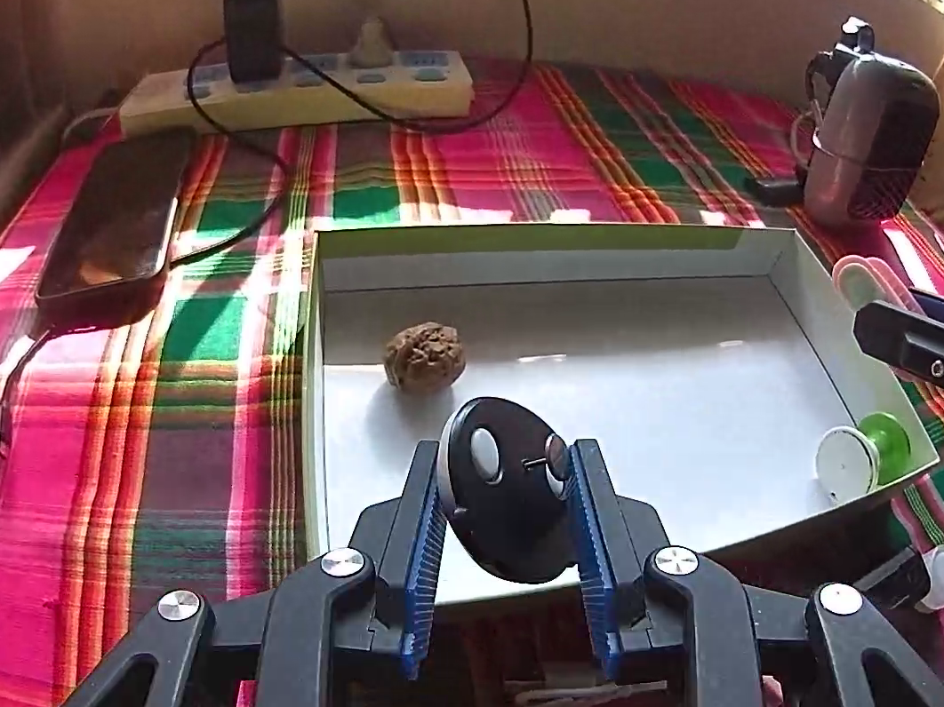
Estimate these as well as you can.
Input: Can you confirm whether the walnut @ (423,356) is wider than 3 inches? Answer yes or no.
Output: No.
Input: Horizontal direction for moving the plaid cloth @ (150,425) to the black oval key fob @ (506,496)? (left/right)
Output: Right.
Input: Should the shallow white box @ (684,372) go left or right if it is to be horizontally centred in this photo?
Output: Left.
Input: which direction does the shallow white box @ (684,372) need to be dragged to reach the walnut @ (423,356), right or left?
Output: Left.
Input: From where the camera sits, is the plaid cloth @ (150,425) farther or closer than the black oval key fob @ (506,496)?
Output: Farther.
